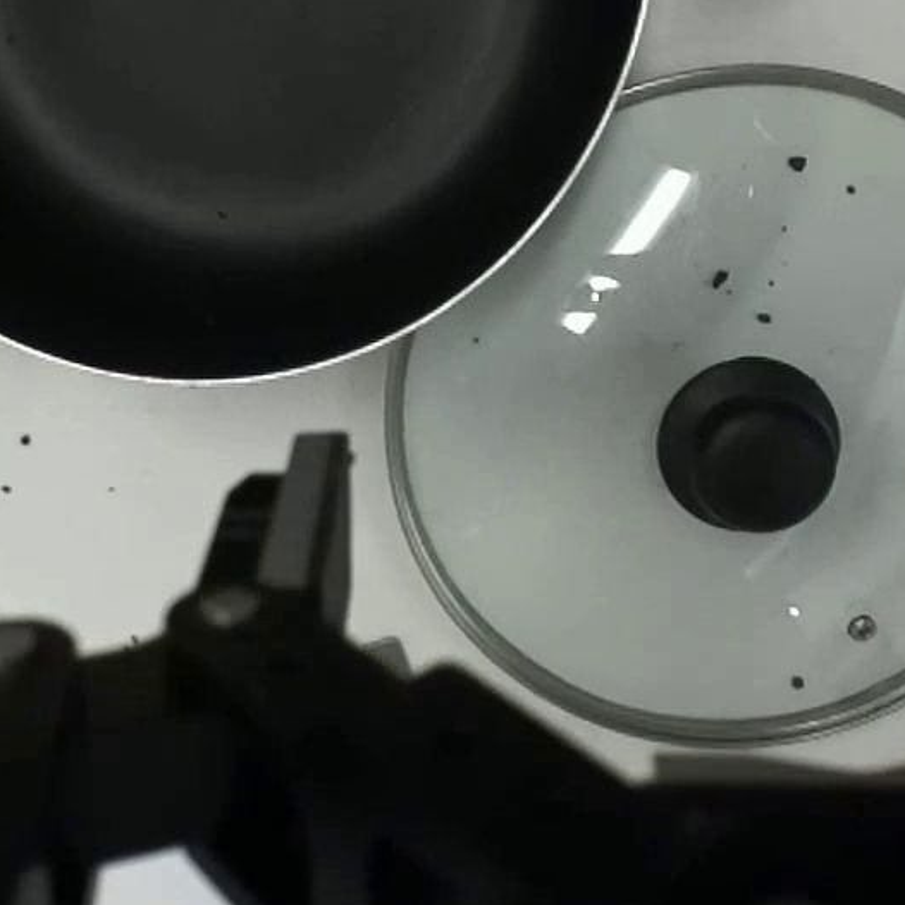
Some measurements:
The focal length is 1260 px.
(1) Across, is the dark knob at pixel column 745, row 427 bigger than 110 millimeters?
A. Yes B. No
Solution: B
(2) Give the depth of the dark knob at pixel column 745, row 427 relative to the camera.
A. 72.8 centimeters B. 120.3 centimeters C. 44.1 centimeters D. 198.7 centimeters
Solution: C
